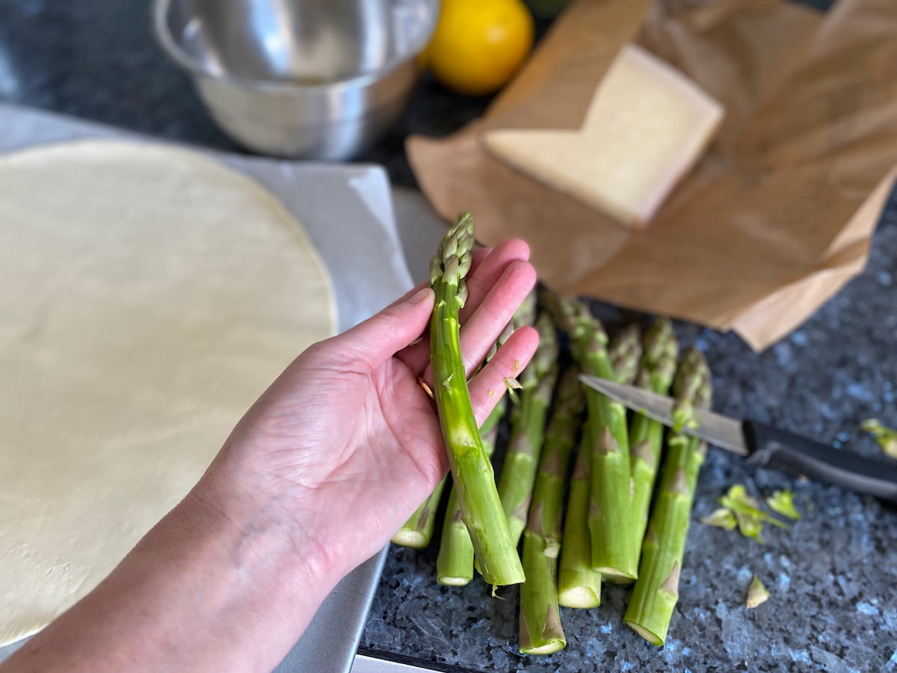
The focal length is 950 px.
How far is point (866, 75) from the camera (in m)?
0.579
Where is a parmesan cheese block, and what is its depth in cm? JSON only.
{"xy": [620, 140], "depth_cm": 59.6}
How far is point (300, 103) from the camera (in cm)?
54.3
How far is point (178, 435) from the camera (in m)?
0.443
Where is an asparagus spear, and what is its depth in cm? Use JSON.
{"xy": [462, 414], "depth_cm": 36.6}
